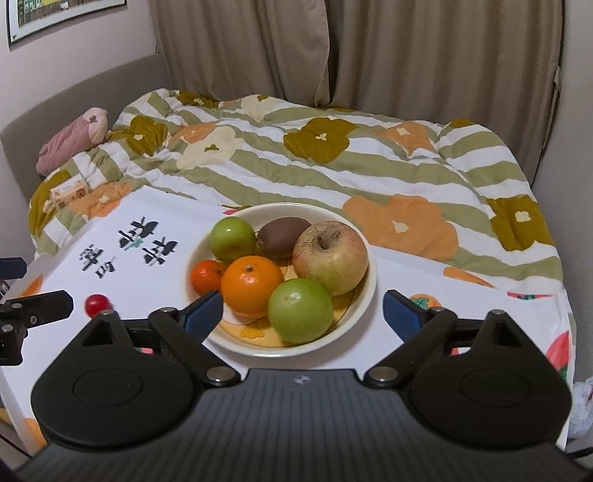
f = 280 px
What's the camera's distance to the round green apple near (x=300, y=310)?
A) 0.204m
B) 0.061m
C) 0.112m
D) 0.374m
A

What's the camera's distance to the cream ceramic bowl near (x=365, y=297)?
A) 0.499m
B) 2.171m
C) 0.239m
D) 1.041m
C

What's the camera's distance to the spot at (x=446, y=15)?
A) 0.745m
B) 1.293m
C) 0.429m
A

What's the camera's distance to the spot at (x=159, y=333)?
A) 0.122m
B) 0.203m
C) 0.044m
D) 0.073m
D

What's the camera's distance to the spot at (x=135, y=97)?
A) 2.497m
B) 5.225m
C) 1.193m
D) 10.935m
C

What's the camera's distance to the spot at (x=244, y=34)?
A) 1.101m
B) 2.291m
A

